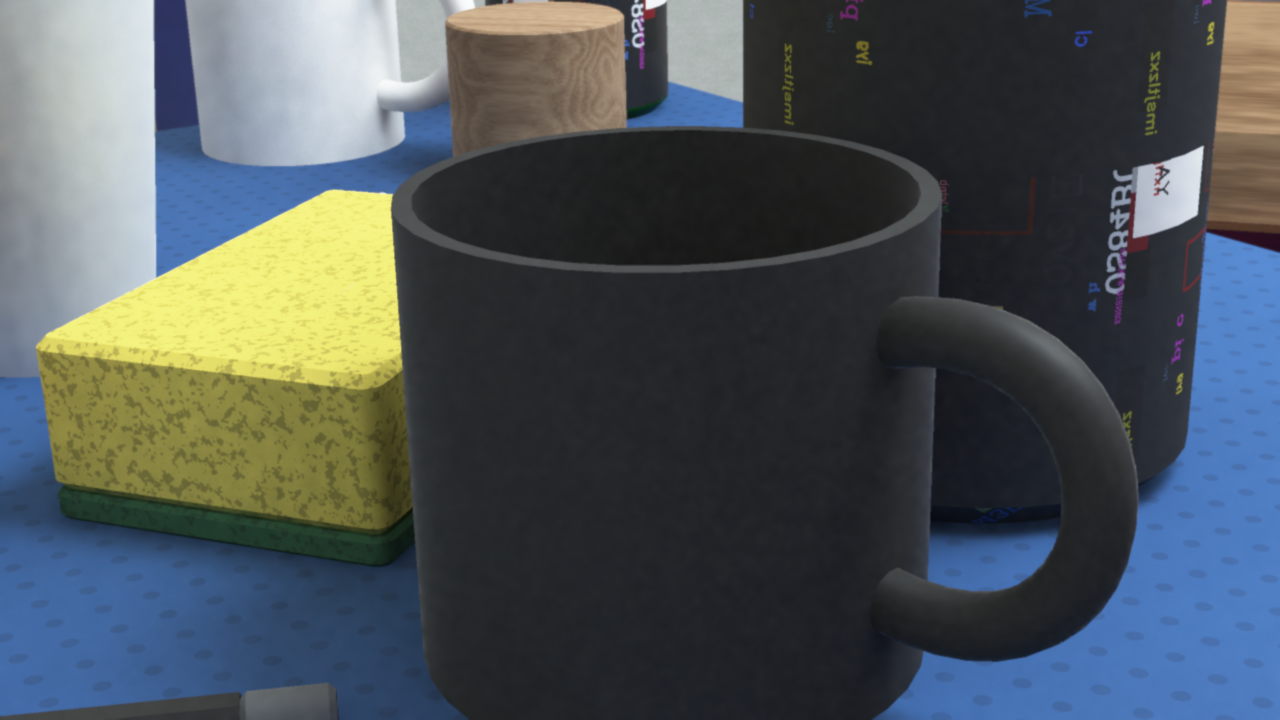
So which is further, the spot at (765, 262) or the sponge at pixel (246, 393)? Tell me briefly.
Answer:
The sponge at pixel (246, 393) is further.
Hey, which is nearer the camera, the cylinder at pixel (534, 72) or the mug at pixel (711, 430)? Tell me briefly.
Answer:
The nearer one is the mug.
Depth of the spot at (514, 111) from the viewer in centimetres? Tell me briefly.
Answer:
54.5 cm, roughly.
